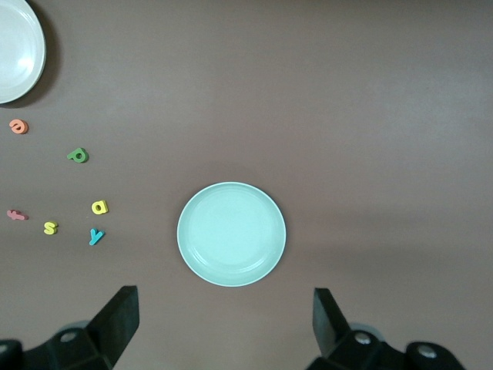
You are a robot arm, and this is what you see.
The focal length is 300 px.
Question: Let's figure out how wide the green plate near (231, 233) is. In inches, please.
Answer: 8 in

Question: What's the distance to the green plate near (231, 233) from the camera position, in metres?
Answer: 0.56 m

